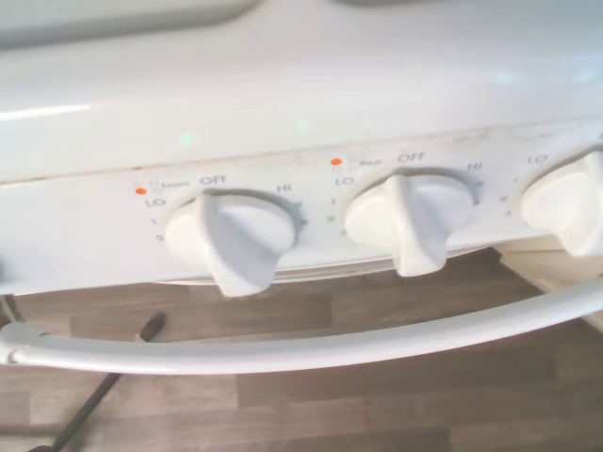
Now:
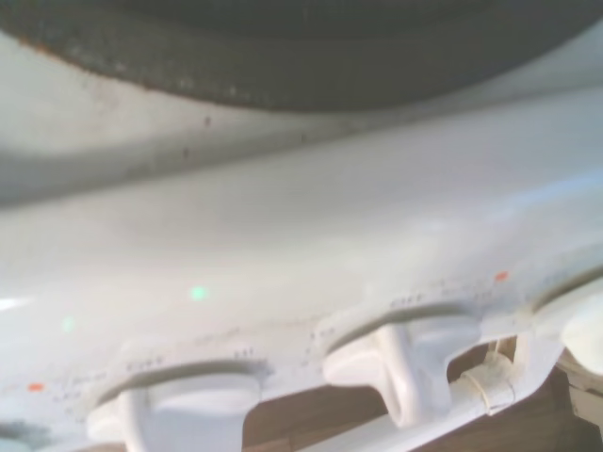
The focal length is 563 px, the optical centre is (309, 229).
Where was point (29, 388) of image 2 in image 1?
[331, 163]
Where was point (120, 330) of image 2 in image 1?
[424, 107]
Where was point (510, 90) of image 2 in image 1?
out of view
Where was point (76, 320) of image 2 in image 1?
[404, 90]
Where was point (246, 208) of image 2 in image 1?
[532, 20]
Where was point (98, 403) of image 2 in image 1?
[358, 196]
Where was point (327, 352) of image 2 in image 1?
[528, 186]
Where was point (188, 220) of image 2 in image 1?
[491, 25]
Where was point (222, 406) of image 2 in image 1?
[448, 211]
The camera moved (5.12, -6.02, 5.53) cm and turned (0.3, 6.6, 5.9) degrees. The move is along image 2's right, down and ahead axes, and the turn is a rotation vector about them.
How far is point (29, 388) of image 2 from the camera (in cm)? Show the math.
In image 1: (331, 163)
Lens distortion: small
Without the rotation = (331, 163) rotated by (-0.3, -6.6, -5.9) degrees = (259, 167)
Parallax in x = 259 - 29 = 230 px
Pixels from centre = 259 - 309 = -50 px
Depth = (focal length × move right - pixels from centre × move ahead) / parallax = (563 × 5.12 - (-50) × 5.53) / 230 = (2882.56 - (-276.5)) / 230 = 3159.06 / 230 = 13.7 cm
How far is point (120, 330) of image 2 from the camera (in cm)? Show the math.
In image 1: (424, 107)
Lens distortion: small
Without the rotation = (424, 107) rotated by (-0.3, -6.6, -5.9) degrees = (345, 104)
Parallax in y = 104 - 330 = -226 px
Pixels from centre = 104 - 229 = -125 px
Depth = (focal length × move down - pixels from centre × move ahead) / parallax = (563 × (-6.02) - (-125) × 5.53) / (-226) = (-3389.26 - (-691.25)) / (-226) = -2698.01 / (-226) = 11.9 cm
